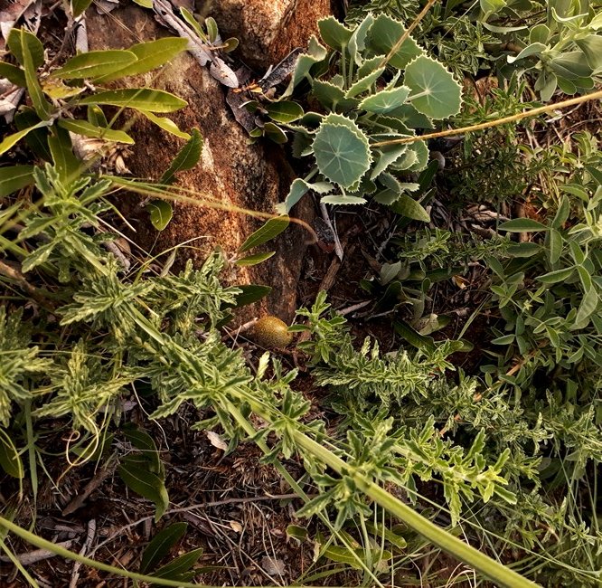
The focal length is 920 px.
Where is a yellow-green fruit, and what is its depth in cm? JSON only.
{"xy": [271, 333], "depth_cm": 80.4}
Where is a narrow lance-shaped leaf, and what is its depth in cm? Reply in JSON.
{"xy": [137, 99], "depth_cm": 69.2}
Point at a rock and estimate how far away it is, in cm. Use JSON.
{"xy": [214, 172], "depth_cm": 77.3}
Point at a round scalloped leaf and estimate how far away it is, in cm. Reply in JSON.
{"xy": [341, 150], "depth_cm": 75.9}
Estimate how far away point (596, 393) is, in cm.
89.3
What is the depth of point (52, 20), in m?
0.714
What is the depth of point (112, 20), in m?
0.729
